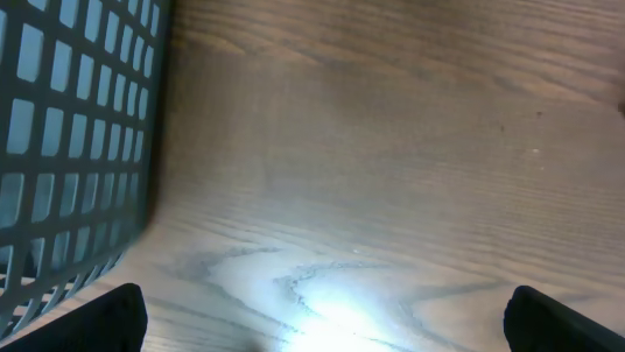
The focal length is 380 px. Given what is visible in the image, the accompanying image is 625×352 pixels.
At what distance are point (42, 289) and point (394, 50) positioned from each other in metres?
0.33

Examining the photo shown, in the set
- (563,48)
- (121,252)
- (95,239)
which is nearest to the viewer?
(95,239)

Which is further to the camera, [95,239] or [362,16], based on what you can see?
[362,16]

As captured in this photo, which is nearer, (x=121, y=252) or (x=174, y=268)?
(x=121, y=252)

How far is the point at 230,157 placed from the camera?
1.224 ft

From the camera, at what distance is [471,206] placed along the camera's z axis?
0.36m

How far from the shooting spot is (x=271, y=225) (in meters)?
0.37

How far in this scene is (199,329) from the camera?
373 millimetres

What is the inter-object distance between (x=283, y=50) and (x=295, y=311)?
0.25m

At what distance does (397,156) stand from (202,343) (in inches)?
10.35

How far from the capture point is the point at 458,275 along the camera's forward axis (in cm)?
35.7

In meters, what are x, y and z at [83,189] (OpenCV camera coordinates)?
(-0.148, 0.009, 0.247)

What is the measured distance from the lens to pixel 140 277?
0.38 meters

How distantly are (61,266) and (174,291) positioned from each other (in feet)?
0.50

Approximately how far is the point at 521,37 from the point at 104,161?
37.9 centimetres

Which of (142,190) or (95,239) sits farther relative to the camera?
(142,190)

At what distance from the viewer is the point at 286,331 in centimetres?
36.7

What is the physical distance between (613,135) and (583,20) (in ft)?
0.38

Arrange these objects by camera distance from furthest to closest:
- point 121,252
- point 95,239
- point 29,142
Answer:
point 121,252 > point 95,239 > point 29,142

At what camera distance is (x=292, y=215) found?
0.37 m

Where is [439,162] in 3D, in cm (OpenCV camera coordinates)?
(12.1, -1.3, 36.0)

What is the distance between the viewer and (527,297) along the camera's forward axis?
85mm

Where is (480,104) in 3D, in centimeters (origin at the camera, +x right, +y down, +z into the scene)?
(16.2, -6.9, 35.8)
